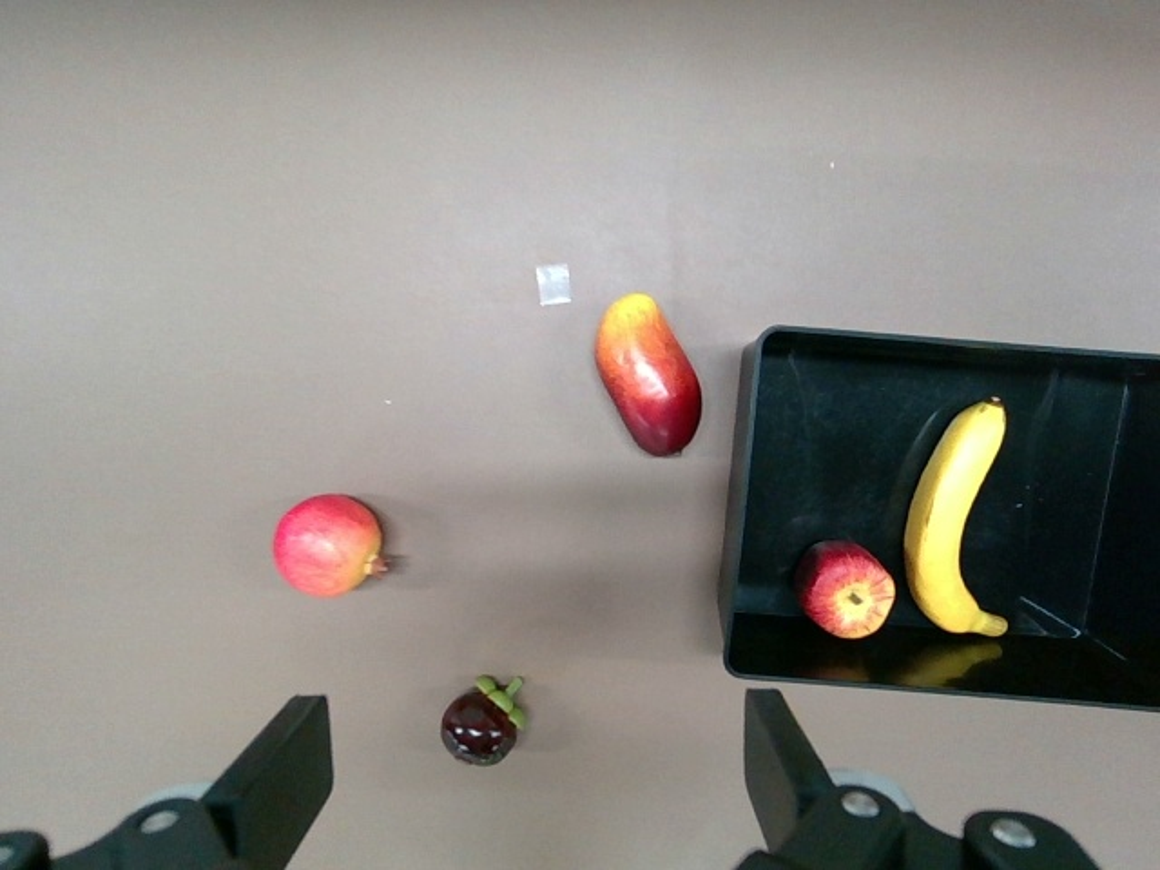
Question: Suppose a toy car drives from the pomegranate straight to the photo's right side. Does it have to cross the middle of the photo?
Answer: yes

Question: Supposing the image were spun a quarter turn twice, would the oblong red-yellow fruit at (647, 374) lie to the right or left of the pomegranate?
Answer: left

